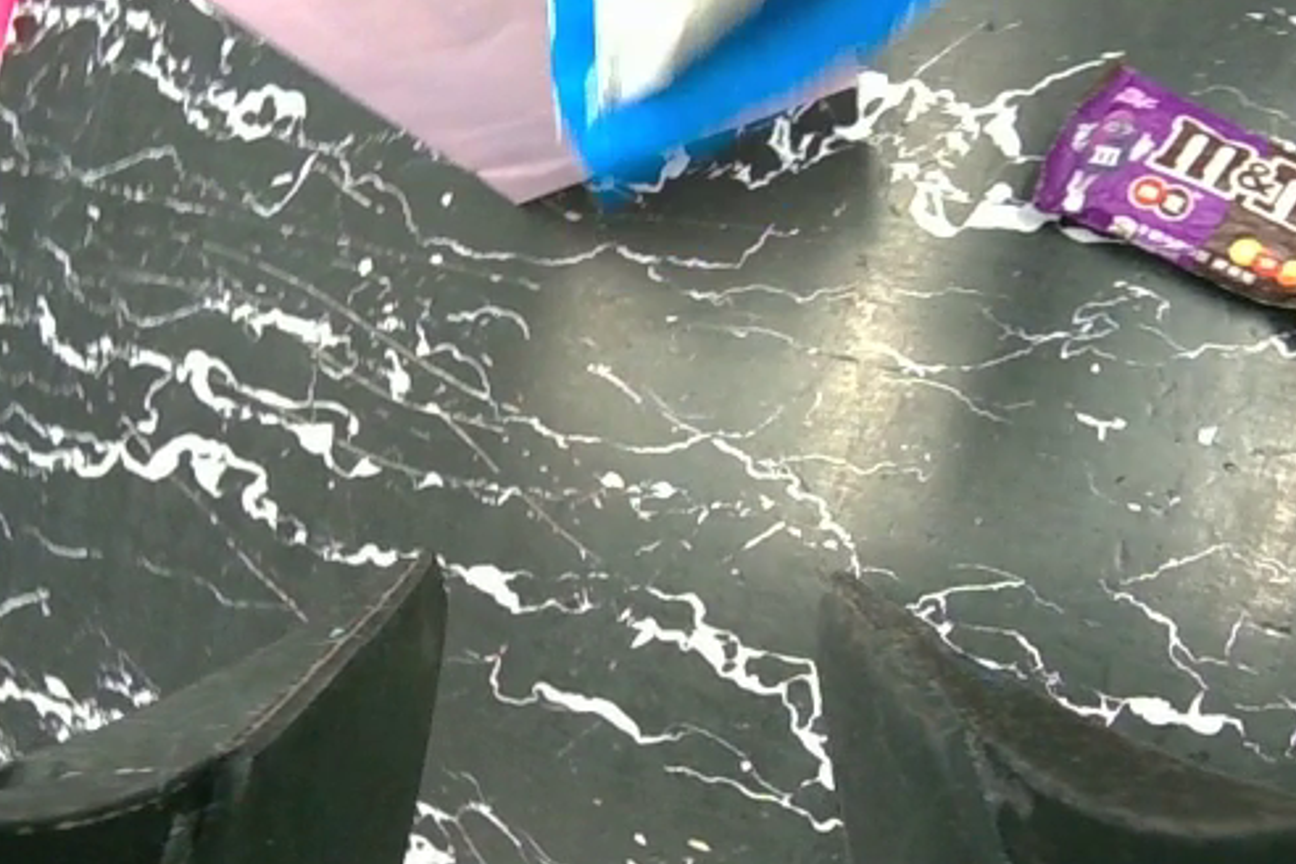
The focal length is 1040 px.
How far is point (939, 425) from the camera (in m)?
0.38
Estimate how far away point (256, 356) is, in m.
0.48
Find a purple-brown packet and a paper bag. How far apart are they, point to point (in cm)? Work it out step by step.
Purple-brown packet: at (1157, 172), depth ~ 34.4 cm
Paper bag: at (425, 14), depth ~ 27.2 cm
Difference in the image plane ~ 23.2 cm
Depth difference = 34.4 - 27.2 = 7.2 cm
Total distance = sqrt(difference in the image plane**2 + depth difference**2) = sqrt(23.2**2 + 7.2**2) = 24.3 cm
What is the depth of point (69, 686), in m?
0.51
